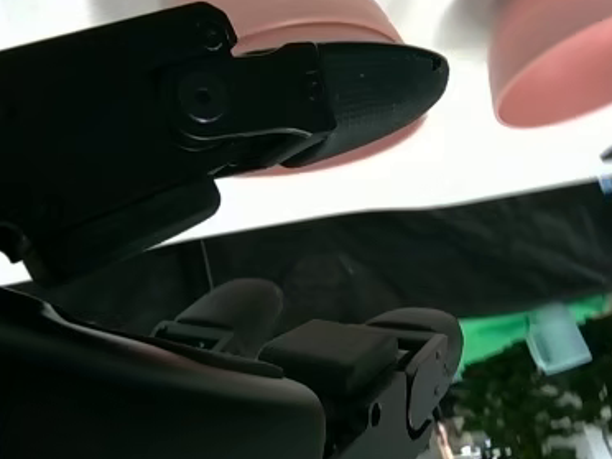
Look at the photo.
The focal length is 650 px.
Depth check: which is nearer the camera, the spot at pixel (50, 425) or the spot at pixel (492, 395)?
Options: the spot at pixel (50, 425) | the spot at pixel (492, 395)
the spot at pixel (50, 425)

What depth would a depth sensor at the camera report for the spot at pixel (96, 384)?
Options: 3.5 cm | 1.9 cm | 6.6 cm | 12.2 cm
6.6 cm

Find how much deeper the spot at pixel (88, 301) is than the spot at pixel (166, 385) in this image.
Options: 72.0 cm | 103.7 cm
72.0 cm

